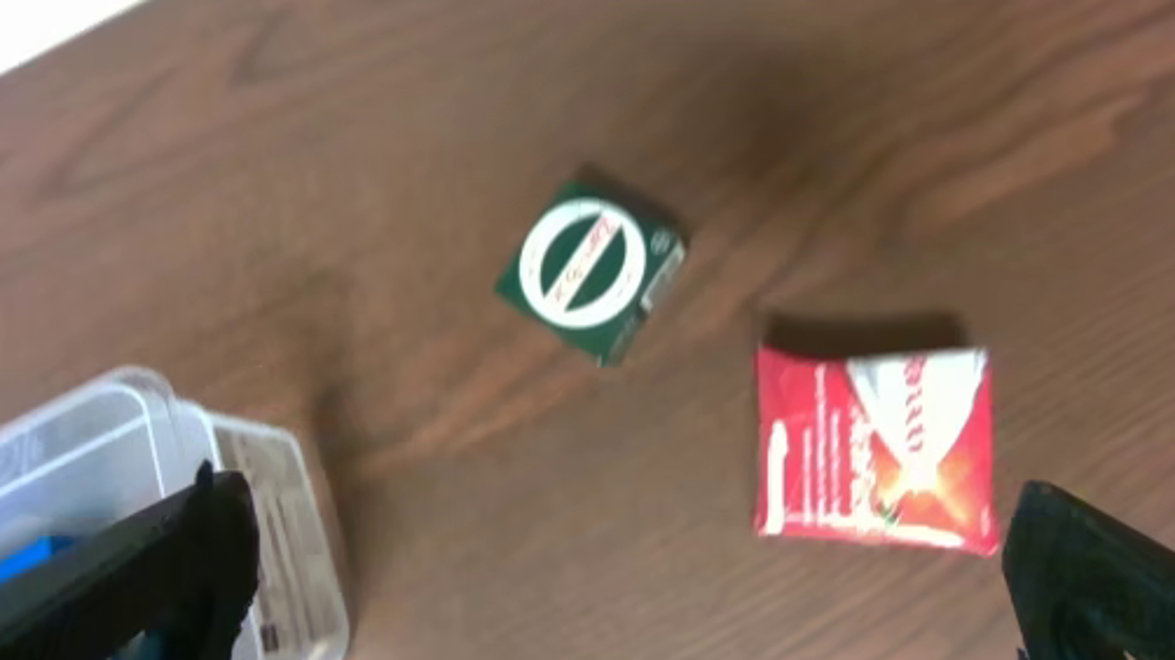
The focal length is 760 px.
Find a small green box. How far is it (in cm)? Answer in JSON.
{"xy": [586, 277], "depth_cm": 32.5}
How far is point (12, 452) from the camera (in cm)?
28.1
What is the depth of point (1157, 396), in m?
0.29
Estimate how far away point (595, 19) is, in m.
0.40
